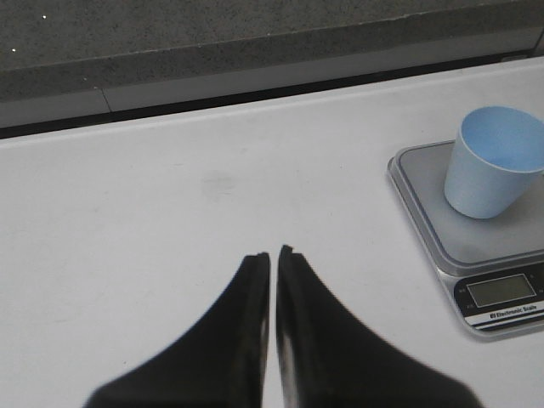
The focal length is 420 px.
How far off is the surface at (217, 131) from whoever took this picture? Use metres. Format: JSON
Answer: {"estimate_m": 0.521}
Compute the depth of the surface at (216, 100) in camera coordinates. Use metres. Format: JSON
Answer: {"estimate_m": 0.551}
From this vantage point, how far off is the surface at (346, 240)? Use metres. Format: JSON
Answer: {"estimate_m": 0.419}
So which is further, the surface at (52, 21) or the surface at (461, 143)? Format: JSON
Answer: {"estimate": "surface at (52, 21)"}
Could you work out the distance between the surface at (461, 143) and the surface at (161, 175)? Use metres. Format: JSON
Answer: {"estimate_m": 0.314}
How far are the surface at (216, 100) and the surface at (149, 189) from each other? Use metres. Format: JSON
Answer: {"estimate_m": 0.157}
How far away does the surface at (149, 189) sit from the point where this was shot? Use metres. Format: JSON
Answer: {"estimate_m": 0.466}
